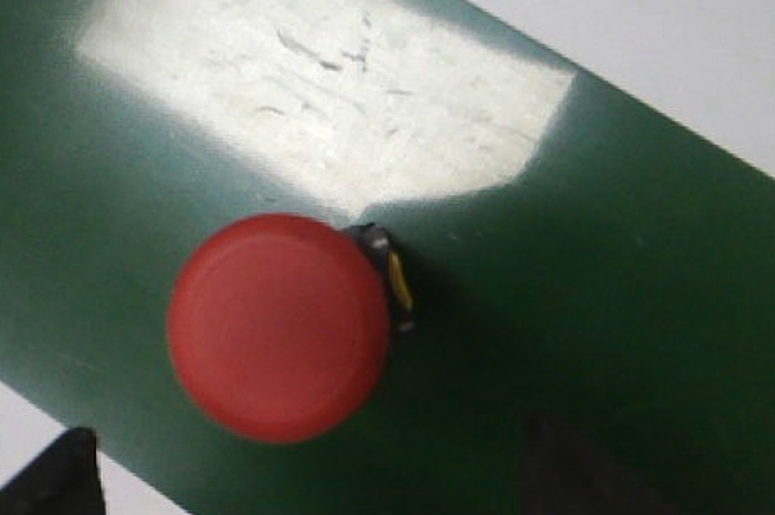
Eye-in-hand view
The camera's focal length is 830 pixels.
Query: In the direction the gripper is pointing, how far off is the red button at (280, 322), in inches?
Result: 0.9 inches.
